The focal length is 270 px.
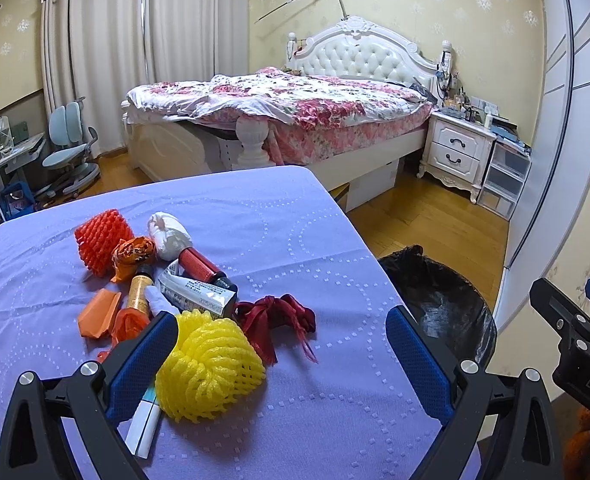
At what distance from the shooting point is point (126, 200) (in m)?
0.374

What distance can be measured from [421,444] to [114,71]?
121.48 inches

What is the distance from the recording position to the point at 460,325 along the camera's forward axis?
1.274 ft

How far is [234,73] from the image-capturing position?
109.50 inches

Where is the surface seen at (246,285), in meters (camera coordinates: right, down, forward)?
(-0.046, 0.043, 0.245)

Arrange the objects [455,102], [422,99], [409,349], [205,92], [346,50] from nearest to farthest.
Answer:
1. [409,349]
2. [205,92]
3. [422,99]
4. [455,102]
5. [346,50]

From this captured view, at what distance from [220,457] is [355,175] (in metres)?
1.268

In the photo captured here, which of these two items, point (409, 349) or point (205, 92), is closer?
point (409, 349)

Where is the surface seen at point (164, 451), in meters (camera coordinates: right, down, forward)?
(-0.084, 0.143, 0.117)

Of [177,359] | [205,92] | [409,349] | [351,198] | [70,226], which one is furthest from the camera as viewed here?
[351,198]

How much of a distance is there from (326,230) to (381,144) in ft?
3.846

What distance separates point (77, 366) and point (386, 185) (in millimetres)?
1756

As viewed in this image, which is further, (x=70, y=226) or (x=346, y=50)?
(x=346, y=50)

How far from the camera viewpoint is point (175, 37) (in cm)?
201.3

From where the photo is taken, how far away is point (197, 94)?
3.119ft

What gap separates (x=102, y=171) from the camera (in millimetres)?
1958

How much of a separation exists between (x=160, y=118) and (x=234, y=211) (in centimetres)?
101.9

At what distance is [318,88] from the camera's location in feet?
4.169

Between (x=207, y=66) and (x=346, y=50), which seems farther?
(x=207, y=66)

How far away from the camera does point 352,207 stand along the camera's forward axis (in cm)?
144.6

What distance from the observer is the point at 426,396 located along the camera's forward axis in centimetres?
7.0

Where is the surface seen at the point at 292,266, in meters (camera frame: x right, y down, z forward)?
(-0.003, 0.027, 0.266)

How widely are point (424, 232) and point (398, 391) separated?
4.460 ft
